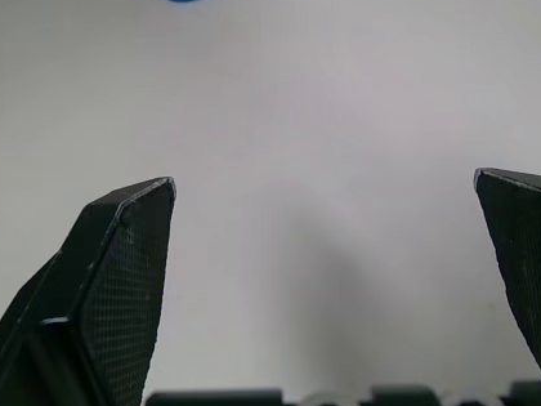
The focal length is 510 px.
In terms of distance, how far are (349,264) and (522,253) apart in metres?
0.098

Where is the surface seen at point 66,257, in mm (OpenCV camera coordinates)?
(-27, 7, 69)

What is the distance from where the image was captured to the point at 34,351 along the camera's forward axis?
0.061 meters

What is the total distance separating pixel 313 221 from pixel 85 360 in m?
0.135

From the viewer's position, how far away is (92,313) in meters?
0.065

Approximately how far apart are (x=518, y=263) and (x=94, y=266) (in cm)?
6.8

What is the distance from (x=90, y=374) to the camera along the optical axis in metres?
0.065

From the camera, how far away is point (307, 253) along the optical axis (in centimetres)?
18.5

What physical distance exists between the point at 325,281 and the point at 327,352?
2.5 cm

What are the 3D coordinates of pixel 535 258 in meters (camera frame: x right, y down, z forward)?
(0.042, 0.009, 0.079)

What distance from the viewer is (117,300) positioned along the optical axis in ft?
0.236

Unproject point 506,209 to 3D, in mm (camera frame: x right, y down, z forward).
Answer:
(42, 1, 88)

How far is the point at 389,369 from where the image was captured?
15.7 centimetres

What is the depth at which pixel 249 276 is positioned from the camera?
0.589ft

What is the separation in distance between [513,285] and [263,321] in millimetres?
96

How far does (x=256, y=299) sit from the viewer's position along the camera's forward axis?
174 mm

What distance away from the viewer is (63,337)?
0.203ft
